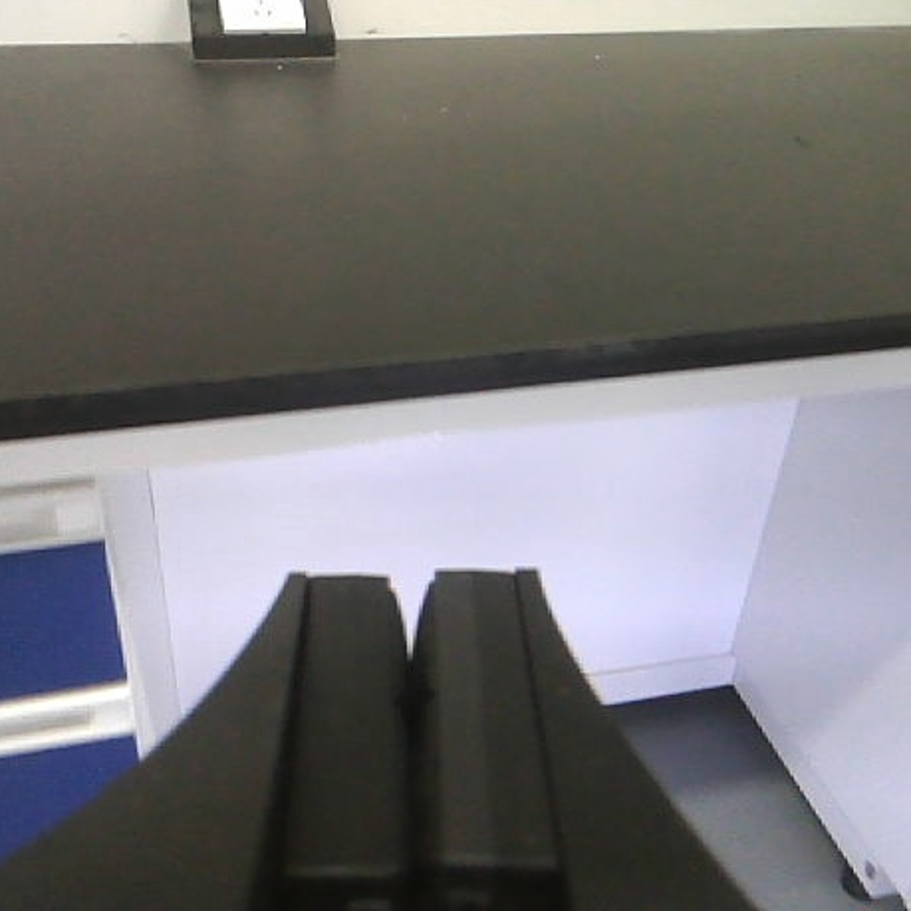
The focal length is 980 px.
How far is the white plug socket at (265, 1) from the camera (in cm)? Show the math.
Physical span: about 8.4 cm
Endpoints: (219, 1), (300, 1)
Apparent span = 300 - 219 = 81 px
Depth = focal length * physical span / apparent span = 980 * 8.4 / 81 = 101.6 cm
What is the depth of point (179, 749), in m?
0.09
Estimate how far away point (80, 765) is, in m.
0.61
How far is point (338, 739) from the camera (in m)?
0.09
